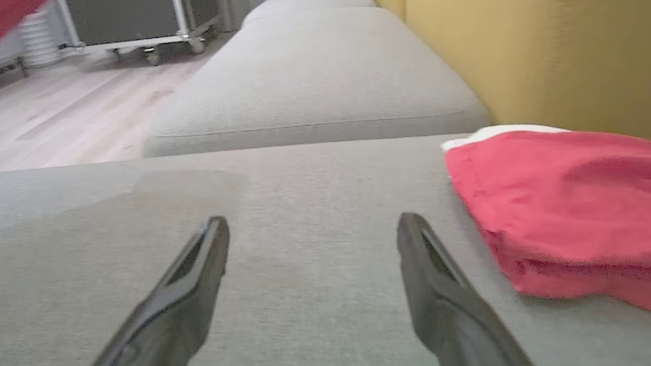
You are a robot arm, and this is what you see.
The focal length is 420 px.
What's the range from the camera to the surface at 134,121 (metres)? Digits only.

1.724

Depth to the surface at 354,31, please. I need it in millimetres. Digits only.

1030

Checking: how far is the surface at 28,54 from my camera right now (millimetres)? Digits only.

2807

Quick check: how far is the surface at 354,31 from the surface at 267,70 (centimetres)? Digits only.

35.5

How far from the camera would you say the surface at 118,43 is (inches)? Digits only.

99.6

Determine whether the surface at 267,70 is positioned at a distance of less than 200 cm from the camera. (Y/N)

Y.

